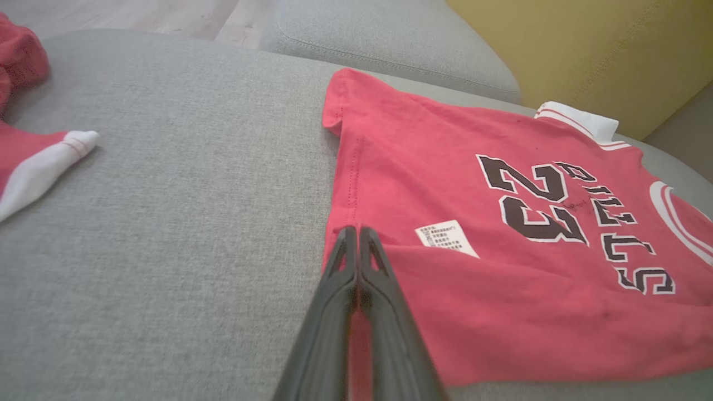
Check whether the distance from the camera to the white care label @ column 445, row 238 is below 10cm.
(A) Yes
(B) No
(B)

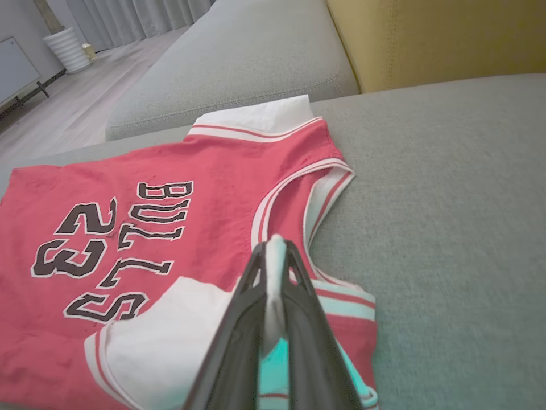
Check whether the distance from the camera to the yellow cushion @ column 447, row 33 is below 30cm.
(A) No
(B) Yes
(A)

